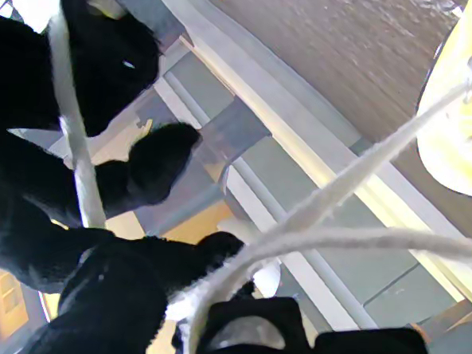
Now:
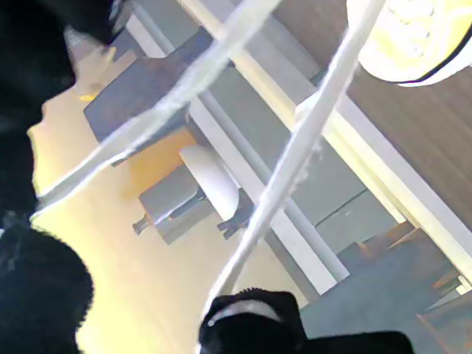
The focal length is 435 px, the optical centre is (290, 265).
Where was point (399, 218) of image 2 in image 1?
[458, 296]
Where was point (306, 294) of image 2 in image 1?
out of view
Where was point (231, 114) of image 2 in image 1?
[269, 184]
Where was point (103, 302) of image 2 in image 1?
out of view
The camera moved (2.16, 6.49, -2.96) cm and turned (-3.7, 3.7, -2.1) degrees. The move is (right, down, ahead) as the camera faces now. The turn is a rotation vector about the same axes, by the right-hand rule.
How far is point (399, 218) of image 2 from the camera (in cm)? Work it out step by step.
Match in image 1: (458, 296)
Lens distortion: small
With the camera's turn undone = (458, 296) rotated by (3.7, -3.7, 2.1) degrees = (425, 273)
Disparity in y = 273 - 218 = 55 px
Pixels from centre = 273 - 265 = 8 px
Depth = (focal length * move down - pixels from centre * move ahead) / disparity = (435 * 6.49 - 8 * (-2.96)) / 55 = (2823.15 - (-23.68)) / 55 = 2846.83 / 55 = 51.8 cm
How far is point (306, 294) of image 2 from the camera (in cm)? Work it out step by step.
Match in image 1: out of view, so can't triangulate
Depth ~ 52.9 cm
